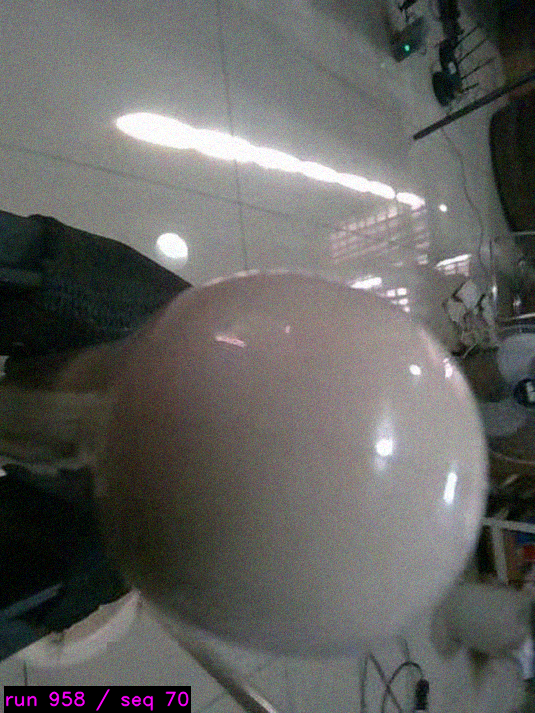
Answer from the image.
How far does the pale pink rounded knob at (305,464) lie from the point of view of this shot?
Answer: About 0.054 metres.
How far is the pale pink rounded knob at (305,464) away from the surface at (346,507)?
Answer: About 0.007 metres.
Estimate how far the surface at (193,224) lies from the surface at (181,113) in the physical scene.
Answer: About 0.239 metres.
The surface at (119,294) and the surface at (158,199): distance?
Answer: About 0.927 metres.
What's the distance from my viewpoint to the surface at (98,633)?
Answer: About 0.511 metres.
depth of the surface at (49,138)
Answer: About 0.786 metres.
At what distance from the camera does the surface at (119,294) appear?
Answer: About 0.060 metres.
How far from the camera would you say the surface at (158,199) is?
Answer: About 0.913 metres.
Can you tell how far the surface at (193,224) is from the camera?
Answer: About 0.962 metres.
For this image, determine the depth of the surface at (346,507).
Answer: About 0.054 metres.
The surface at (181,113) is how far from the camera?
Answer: About 0.967 metres.
